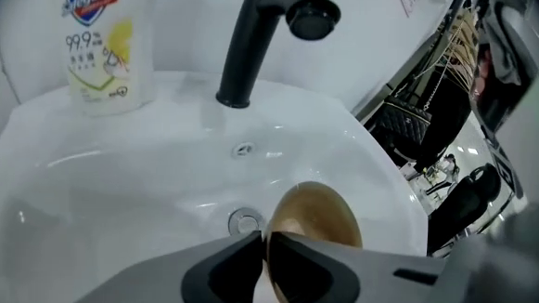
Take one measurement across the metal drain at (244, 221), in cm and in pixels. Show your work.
Physical size ≈ 6.0 cm
Edges: (228, 221), (263, 221)
Size in pixels = 263 - 228 = 35 px
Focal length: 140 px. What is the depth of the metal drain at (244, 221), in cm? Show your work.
Distance = focal length × physical size / size in pixels = 140 × 6.0 / 35 = 24.0 cm
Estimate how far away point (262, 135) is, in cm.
18.4
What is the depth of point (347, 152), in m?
0.270
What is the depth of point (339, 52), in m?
0.246
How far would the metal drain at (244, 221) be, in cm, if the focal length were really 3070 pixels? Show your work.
Distance = focal length × physical size / size in pixels = 3070 × 6.0 / 35 = 526.3 cm
